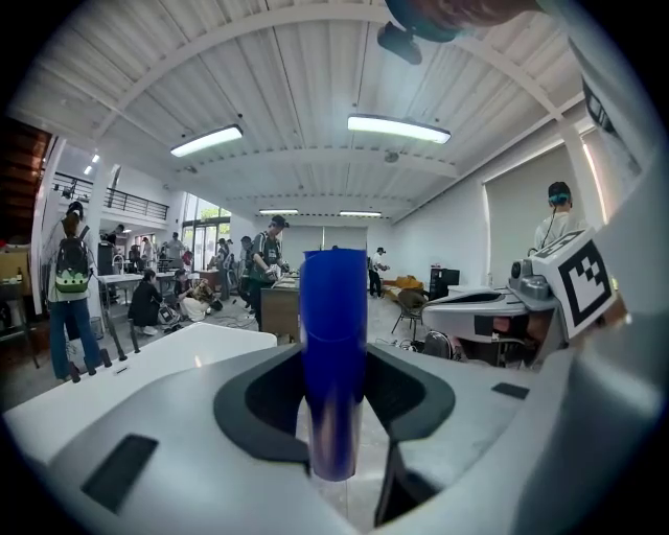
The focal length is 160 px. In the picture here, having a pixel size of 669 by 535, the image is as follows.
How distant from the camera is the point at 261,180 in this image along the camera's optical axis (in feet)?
10.518

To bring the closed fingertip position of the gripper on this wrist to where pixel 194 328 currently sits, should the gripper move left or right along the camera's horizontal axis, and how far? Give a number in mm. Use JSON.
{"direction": "left", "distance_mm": 1109}

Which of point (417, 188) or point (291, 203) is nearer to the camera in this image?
point (417, 188)

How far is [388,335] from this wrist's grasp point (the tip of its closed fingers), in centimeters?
260.3

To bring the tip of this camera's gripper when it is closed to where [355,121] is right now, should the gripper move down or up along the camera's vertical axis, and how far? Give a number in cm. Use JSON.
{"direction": "up", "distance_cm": 159.3}

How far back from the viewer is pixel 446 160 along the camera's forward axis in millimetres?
2115

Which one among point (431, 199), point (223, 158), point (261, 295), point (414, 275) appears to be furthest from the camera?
point (414, 275)

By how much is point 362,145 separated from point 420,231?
9.982 ft

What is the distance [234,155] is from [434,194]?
4.200 metres

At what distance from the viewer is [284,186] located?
3.638 metres

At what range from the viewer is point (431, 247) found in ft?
12.056

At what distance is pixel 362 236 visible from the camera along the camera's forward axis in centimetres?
533.9

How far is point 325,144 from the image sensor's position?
83.48 inches

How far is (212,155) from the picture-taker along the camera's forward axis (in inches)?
80.25

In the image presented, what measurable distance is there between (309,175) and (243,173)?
1.465 metres

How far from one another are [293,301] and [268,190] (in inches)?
133.81

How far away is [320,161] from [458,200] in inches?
110.48

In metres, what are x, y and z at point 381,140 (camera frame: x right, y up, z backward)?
(0.712, 1.898, -1.944)

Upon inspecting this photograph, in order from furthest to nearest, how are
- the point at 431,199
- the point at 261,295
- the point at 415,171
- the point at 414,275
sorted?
the point at 414,275 > the point at 431,199 > the point at 415,171 > the point at 261,295

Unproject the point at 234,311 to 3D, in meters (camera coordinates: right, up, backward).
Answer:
(-2.077, -0.952, -2.943)

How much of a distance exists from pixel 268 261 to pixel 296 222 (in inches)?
138.07

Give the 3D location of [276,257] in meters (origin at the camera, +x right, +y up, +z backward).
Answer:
(-0.832, 0.135, -2.226)

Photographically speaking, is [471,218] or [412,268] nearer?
[471,218]

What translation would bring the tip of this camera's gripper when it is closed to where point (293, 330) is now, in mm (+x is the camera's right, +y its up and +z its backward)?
(-508, -744, -1742)

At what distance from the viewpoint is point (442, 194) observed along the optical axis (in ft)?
10.099

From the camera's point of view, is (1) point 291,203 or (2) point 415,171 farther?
(1) point 291,203

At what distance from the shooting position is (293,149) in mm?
2219
